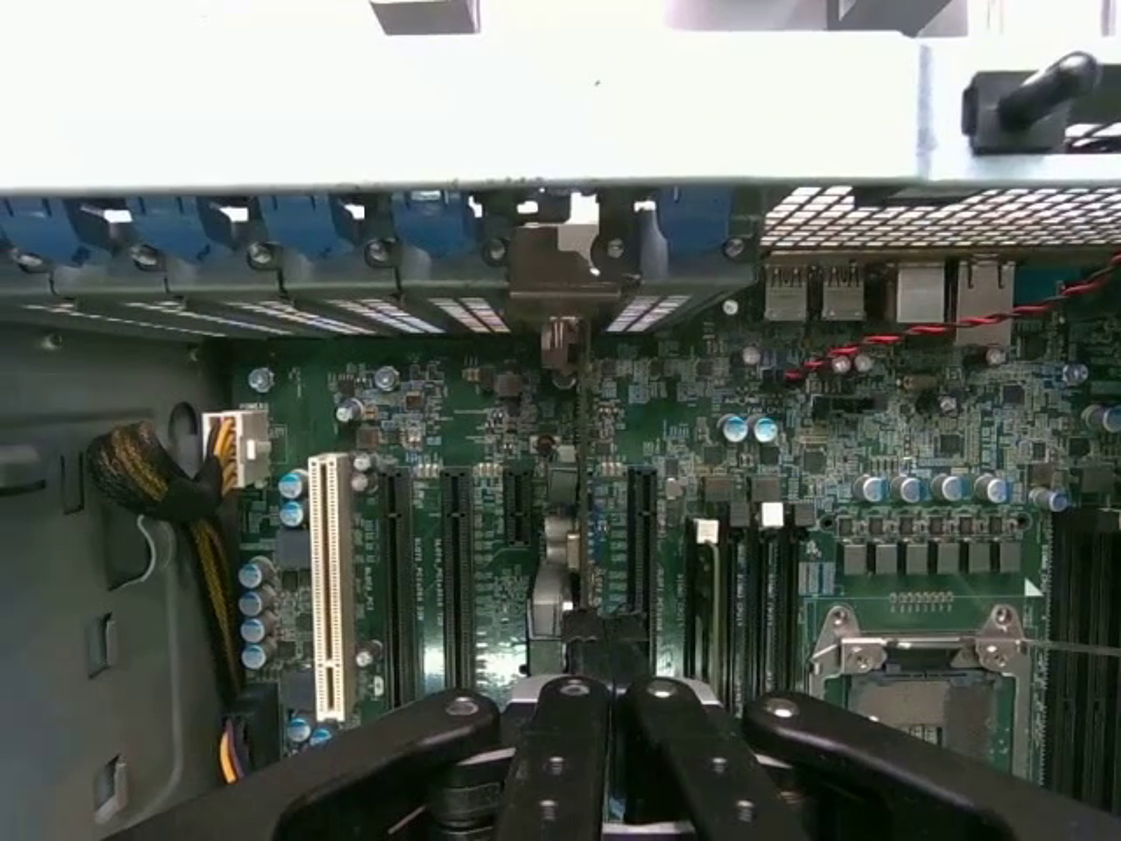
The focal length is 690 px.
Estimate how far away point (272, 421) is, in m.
0.230
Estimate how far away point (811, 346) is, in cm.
22.7
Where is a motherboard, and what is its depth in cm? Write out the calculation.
Pixel: (834, 533)
Opposite edges: (243, 508), (1055, 540)
Size in the image = sqrt((1055 - 243)^2 + (540 - 508)^2) = 813 px
Physical size: about 27.6 cm
Distance = focal length * physical size / size in the image = 690 * 27.6 / 813 = 23.4 cm
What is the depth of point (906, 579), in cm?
23.3
